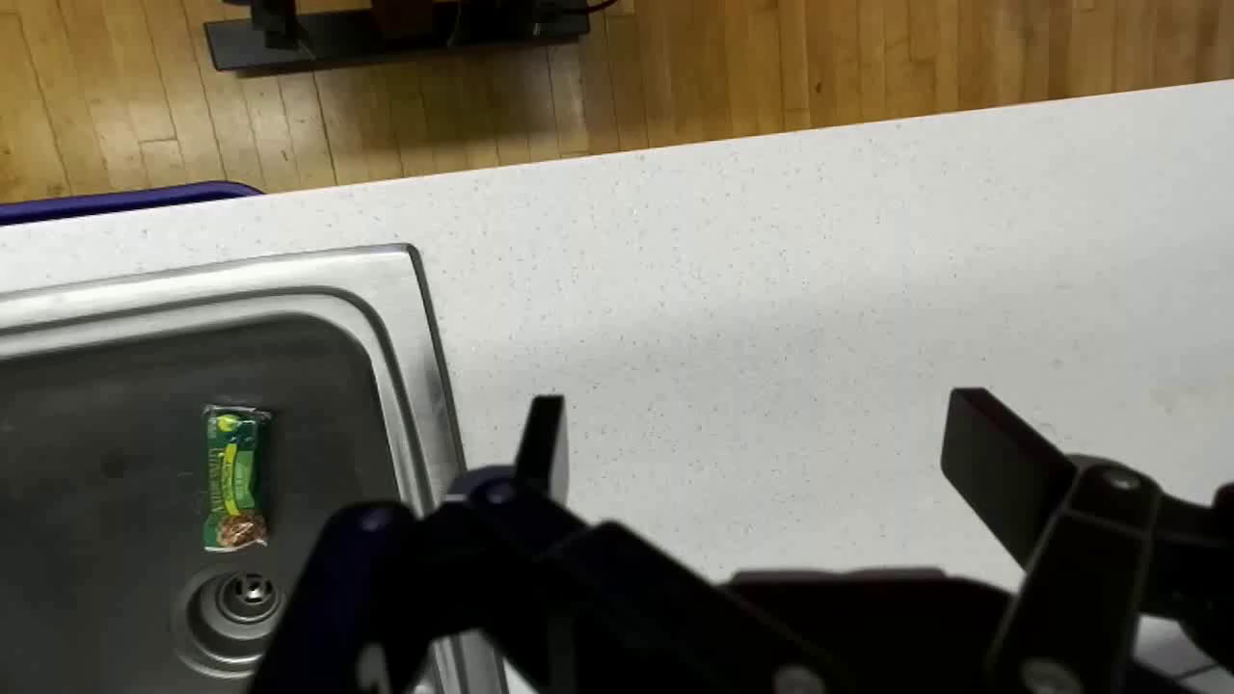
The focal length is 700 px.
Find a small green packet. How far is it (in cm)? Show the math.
Position in the image: (233, 476)
Opposite edges: (236, 551), (238, 406)
Apparent span = √((238 - 236)² + (551 - 406)²) = 145 px
True span ≈ 12.9 cm
Distance from the camera = focal length × true span / apparent span = 700 × 12.9 / 145 = 62.3 cm
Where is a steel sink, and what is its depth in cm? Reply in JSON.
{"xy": [385, 280], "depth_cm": 48.1}
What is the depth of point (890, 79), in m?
1.468
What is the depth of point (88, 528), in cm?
59.1
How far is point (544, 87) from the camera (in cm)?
130.3
